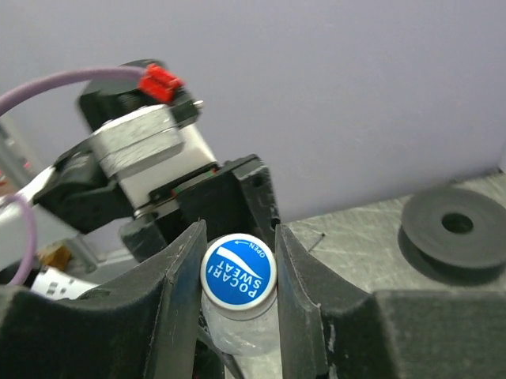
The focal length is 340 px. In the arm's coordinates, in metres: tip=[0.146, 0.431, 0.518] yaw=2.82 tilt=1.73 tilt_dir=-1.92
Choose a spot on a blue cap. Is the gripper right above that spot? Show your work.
Blue cap: pixel (239, 272)
Where the gripper would land: below the picture
Error right in the picture ~ 0.003 m
Error up in the picture ~ -0.028 m, ignoring height (the point only appears above the landing spot because of the viewpoint)
Picture right, in the arm's axes = (cos(yaw), sin(yaw)) = (cos(2.82), sin(2.82)) = (-0.949, 0.316)
Picture up, in the arm's axes = (-sin(yaw), cos(yaw)) = (-0.316, -0.949)
Move = error right * picture right + error up * picture up = 0.003 * (-0.949, 0.316) + (-0.028) * (-0.316, -0.949) = (0.006, 0.028) m
Target = tip + move = (0.146, 0.431) + (0.006, 0.028) = (0.152, 0.459) m
Distance to move = sqrt(0.006**2 + 0.028**2) = 0.029 m
Lined up (within 0.02 m)? 0.029 >= 0.02, so no
